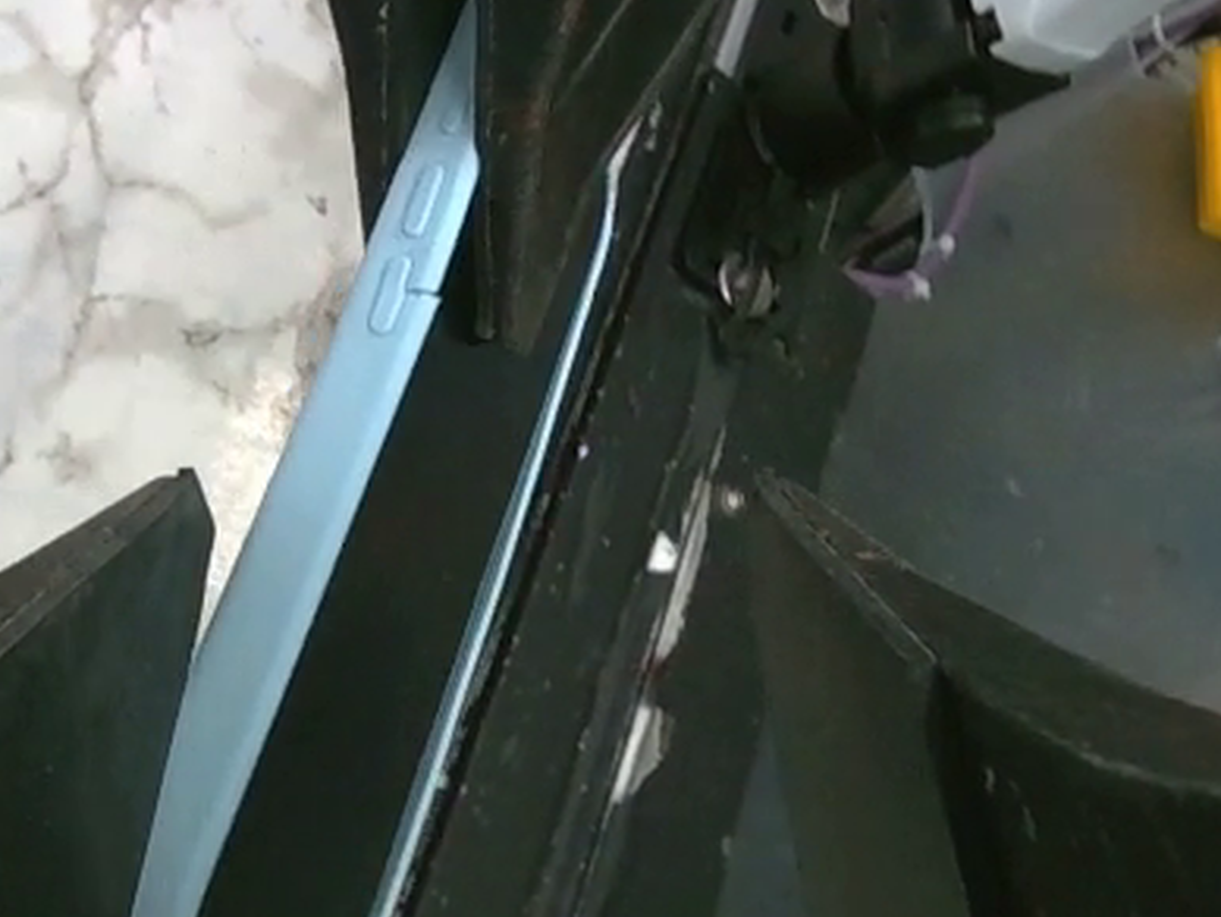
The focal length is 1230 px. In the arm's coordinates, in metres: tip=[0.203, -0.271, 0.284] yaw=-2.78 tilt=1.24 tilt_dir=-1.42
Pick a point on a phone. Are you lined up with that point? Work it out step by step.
Phone: pixel (378, 752)
Going straight down, the gripper lands at: (422, 528)
Gap right in the picture ≈ 0.002 m
Gap up in the picture ≈ -0.028 m
Picture right, in the arm's axes = (cos(yaw), sin(yaw)) = (cos(-2.78), sin(-2.78)) = (-0.935, -0.354)
Picture up, in the arm's axes = (-sin(yaw), cos(yaw)) = (0.354, -0.935)
Move = gap right × picture right + gap up × picture up = 0.002 × (-0.935, -0.354) + (-0.028) × (0.354, -0.935) = (-0.012, 0.025) m
New position = tip + move = (0.203, -0.271) + (-0.012, 0.025) = (0.191, -0.246) m
Distance to move = √((-0.012)² + 0.025²) = 0.028 m
Lined up (within 0.02 m)? 0.028 ≥ 0.02, so no
